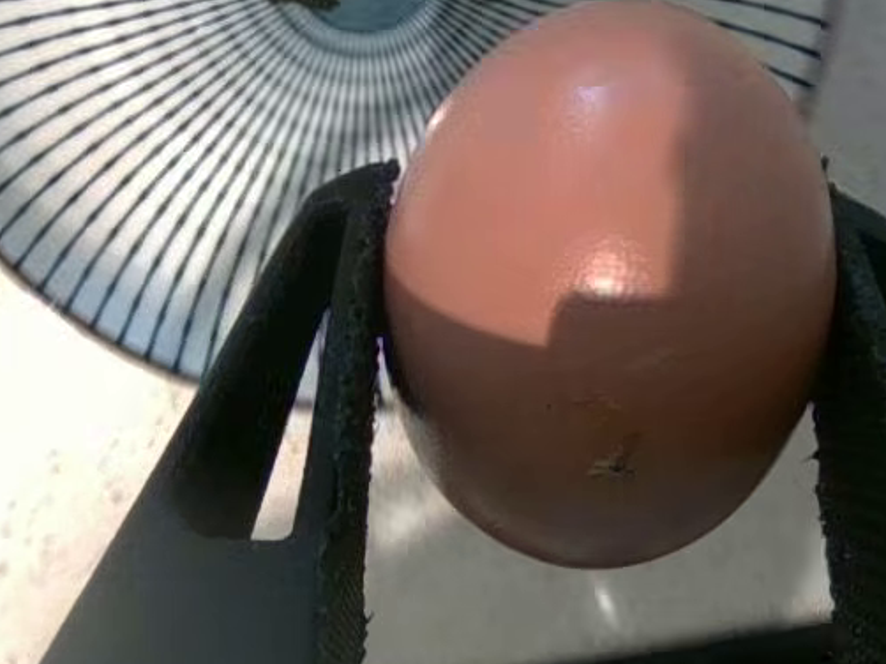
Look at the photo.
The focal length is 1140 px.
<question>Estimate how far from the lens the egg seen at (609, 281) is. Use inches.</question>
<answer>3.6</answer>
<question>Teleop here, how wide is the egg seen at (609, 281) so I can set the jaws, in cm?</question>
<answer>4.0</answer>
